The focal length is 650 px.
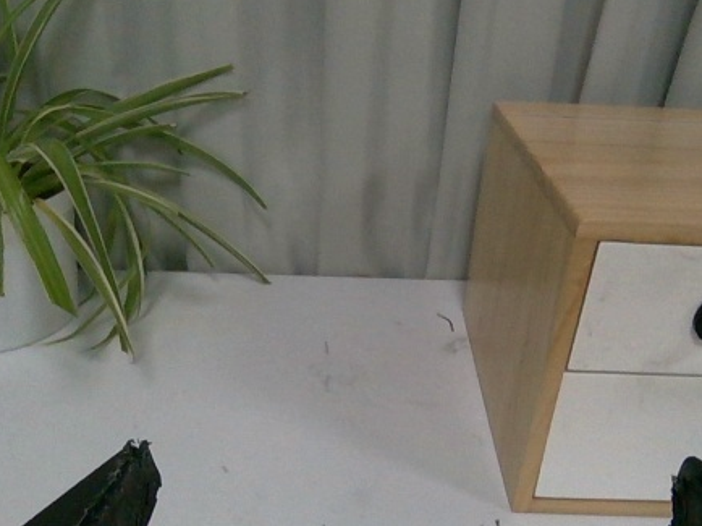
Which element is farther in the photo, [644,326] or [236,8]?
[236,8]

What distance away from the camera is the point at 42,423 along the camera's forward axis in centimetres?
48.0

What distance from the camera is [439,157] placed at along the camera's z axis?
63.8 cm

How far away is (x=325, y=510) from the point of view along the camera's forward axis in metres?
0.414

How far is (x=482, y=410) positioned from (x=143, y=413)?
27.0cm

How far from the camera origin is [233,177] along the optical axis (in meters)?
0.639

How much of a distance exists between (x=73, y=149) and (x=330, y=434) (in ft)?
1.097

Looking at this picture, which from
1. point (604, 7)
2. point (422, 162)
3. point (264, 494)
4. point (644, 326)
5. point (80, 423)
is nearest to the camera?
point (644, 326)

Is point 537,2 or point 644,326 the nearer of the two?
point 644,326

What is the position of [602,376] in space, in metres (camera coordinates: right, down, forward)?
(0.143, 0.065, 0.363)

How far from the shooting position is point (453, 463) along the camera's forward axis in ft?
1.501

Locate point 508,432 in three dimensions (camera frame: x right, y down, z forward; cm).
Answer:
(10.7, 11.6, 43.3)

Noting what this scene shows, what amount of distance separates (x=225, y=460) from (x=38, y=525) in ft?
1.303

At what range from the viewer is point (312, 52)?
0.590m

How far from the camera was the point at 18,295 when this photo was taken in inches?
20.96

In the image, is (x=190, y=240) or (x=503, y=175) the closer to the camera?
(x=503, y=175)

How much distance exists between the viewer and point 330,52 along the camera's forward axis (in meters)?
0.586

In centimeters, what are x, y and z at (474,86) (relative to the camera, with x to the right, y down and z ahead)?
(11.0, -15.7, 59.1)

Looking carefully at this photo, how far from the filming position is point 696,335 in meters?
0.352

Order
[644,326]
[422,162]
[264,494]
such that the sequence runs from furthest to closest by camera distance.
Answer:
[422,162], [264,494], [644,326]

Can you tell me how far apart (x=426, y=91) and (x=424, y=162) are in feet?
0.228

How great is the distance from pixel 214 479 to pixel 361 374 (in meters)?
0.165

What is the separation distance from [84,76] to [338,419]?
0.385m
